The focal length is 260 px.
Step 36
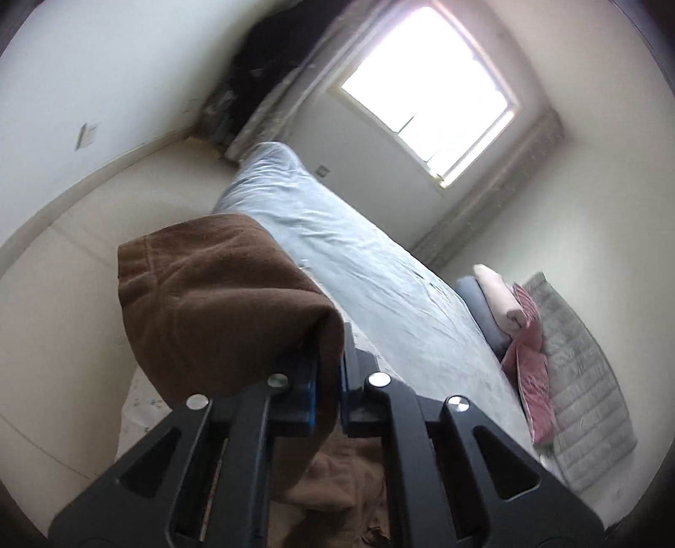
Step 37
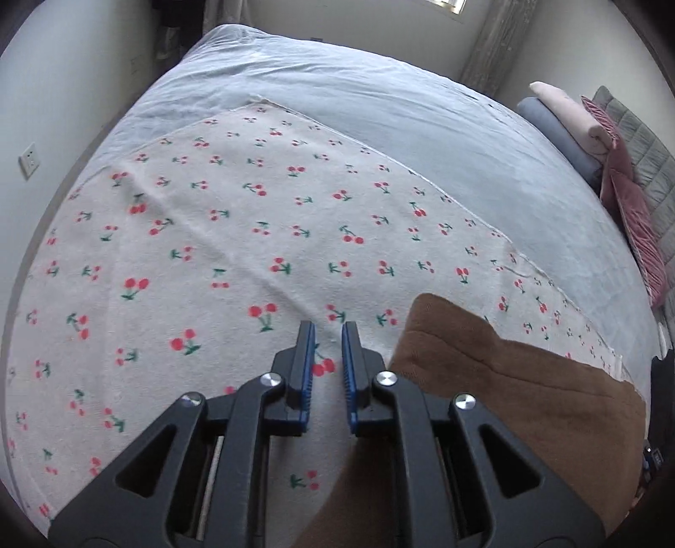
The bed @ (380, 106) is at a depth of 32 cm.
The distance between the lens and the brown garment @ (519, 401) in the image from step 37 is 12 cm.
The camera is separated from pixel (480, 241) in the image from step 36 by 225 cm.
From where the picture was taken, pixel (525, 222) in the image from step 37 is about 24 cm away.
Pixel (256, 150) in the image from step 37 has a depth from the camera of 19 cm.
